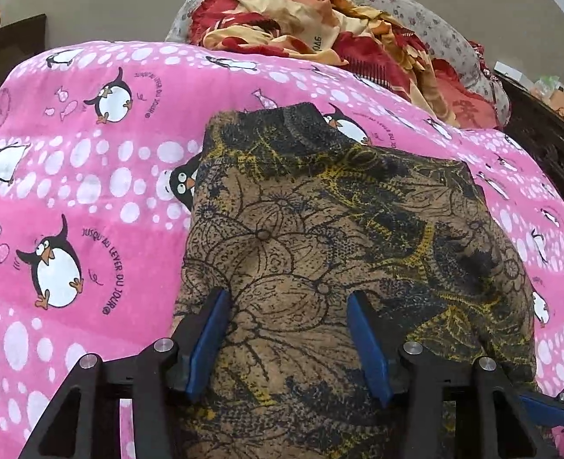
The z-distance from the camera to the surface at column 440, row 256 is 14.4 cm.
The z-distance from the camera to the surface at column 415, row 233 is 15.0 cm.
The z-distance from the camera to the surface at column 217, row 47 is 29.3 cm.
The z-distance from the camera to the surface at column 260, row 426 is 7.4 cm.
